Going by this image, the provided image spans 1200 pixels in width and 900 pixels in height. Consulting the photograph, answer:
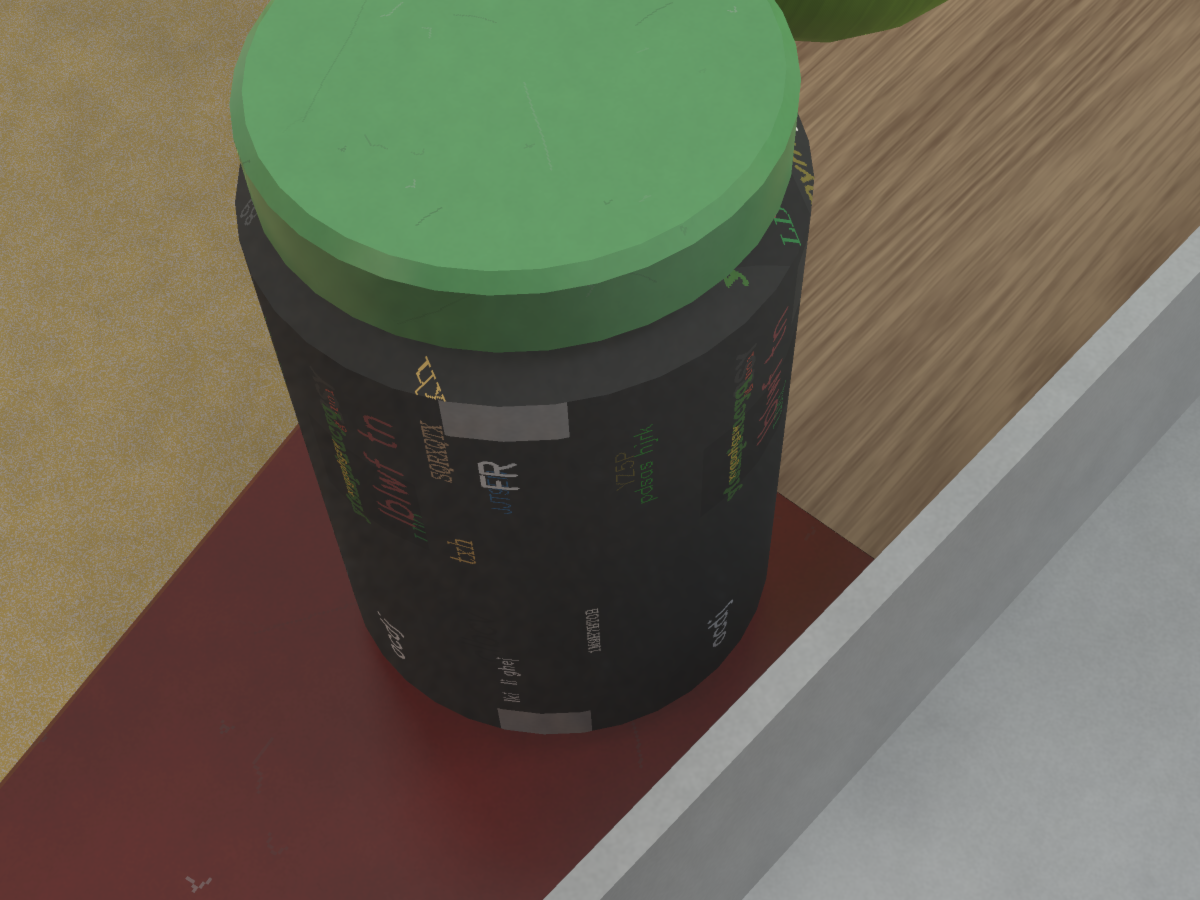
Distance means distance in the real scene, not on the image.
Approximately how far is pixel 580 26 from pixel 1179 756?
6.61 inches

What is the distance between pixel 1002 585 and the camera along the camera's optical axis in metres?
0.280

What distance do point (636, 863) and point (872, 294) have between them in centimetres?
17.7

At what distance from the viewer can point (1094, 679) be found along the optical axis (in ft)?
0.948

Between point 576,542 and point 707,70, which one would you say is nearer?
point 707,70

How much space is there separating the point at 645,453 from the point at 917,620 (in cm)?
5.7

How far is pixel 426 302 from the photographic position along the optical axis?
0.189m

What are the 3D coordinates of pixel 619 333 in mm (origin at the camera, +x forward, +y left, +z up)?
(196, -2, 14)

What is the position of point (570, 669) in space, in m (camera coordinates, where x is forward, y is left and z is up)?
(0.261, 0.005, -0.036)

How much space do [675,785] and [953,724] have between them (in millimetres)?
97

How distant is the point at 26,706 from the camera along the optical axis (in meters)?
1.025

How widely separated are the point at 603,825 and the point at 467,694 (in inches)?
1.32

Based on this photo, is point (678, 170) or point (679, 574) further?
point (679, 574)

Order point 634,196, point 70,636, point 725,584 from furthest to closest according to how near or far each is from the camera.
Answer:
point 70,636, point 725,584, point 634,196

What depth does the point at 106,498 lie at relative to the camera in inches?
43.77

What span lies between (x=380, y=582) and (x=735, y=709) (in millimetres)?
73

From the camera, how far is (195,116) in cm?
131.9

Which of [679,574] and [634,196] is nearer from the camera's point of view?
[634,196]

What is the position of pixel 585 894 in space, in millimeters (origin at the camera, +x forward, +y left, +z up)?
(196, 2, -55)

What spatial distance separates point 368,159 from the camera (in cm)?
19.6

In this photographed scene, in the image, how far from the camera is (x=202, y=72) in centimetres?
134.8

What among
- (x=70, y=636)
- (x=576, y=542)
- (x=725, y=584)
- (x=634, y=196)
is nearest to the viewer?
(x=634, y=196)

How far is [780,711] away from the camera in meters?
0.210
